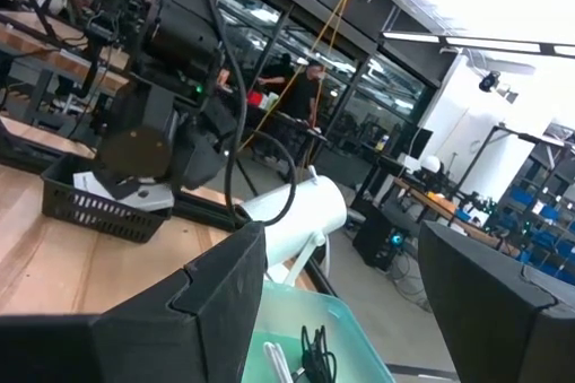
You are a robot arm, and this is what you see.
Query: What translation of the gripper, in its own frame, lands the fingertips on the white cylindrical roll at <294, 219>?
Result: Left: 40 mm / down: 186 mm / forward: 372 mm.
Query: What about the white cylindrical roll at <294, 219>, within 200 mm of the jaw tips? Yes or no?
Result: No.
